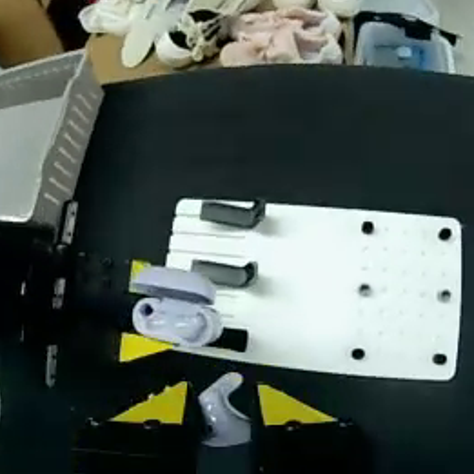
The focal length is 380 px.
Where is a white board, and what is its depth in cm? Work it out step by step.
Pixel: (347, 302)
Edge pixels: (307, 370), (320, 207)
Apparent size = sqrt((320 - 307)**2 + (370 - 207)**2) = 164 px
Actual size ~ 15.9 cm
Depth = focal length * actual size / apparent size = 380 * 15.9 / 164 = 36.8 cm
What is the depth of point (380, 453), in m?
0.302
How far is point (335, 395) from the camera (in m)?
0.328
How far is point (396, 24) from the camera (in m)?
1.036
